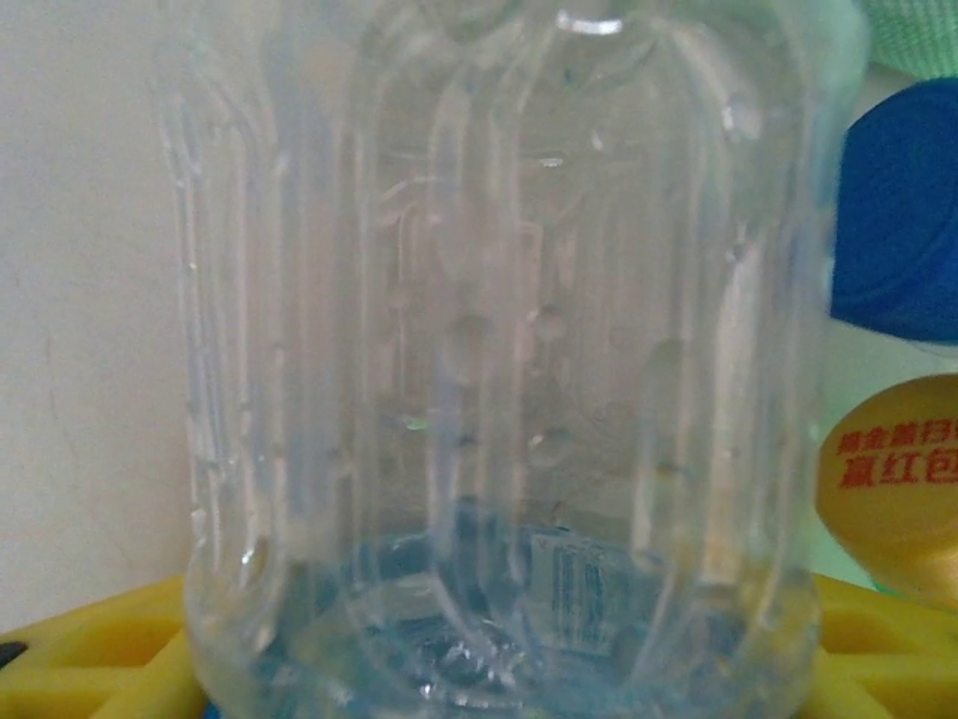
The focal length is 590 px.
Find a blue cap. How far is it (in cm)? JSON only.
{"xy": [895, 246], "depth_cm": 7.2}
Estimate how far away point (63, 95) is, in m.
0.082
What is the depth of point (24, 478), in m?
0.086
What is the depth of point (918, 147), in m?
0.071
